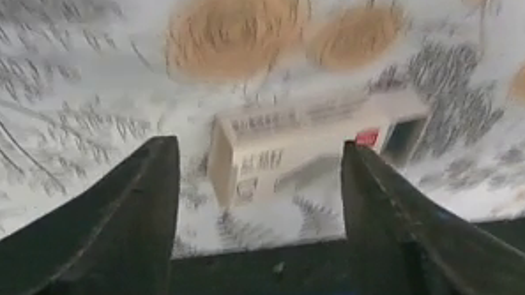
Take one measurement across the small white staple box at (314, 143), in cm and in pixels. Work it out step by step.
Real span ≈ 7.8 cm
Opposite edges: (206, 164), (427, 123)
Apparent span = √((427 - 206)² + (164 - 123)²) = 225 px
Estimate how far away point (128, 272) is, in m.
0.091
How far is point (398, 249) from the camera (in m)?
0.086
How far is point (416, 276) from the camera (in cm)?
7.8
